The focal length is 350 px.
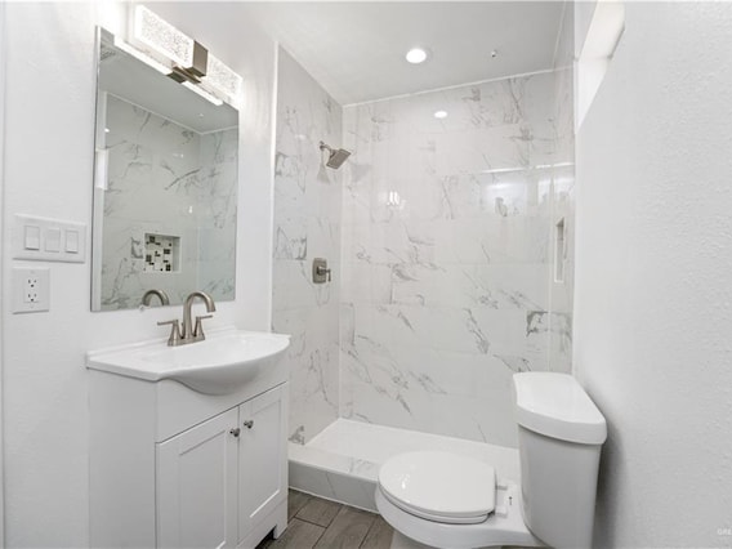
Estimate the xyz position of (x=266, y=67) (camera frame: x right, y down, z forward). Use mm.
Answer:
(-546, -1142, 1980)

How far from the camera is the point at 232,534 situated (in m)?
1.34

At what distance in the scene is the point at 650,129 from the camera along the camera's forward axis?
673 mm

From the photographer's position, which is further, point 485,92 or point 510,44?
point 485,92

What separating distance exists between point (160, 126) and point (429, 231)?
1.66 metres

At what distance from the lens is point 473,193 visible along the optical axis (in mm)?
2370

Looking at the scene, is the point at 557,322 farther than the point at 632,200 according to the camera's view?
Yes

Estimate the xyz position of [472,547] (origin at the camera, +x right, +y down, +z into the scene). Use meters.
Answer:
(0.33, 0.83, 1.07)

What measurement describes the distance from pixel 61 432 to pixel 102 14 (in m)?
1.36

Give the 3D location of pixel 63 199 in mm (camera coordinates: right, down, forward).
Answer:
(-928, -232, 1129)

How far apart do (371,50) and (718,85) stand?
197 cm

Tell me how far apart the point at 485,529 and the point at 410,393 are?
145 cm

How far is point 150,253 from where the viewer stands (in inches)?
57.0

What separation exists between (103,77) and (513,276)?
221 centimetres

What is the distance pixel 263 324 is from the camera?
6.51ft

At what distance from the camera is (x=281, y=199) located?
2.09 meters

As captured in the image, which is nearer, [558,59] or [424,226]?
[558,59]

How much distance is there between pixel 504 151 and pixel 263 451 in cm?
219

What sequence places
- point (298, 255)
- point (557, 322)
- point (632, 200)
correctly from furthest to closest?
point (298, 255) → point (557, 322) → point (632, 200)

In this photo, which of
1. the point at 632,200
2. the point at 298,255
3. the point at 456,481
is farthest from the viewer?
the point at 298,255

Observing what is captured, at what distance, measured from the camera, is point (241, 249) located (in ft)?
6.07

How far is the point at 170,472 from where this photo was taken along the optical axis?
1103mm

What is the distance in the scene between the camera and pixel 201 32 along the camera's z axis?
1.61 meters
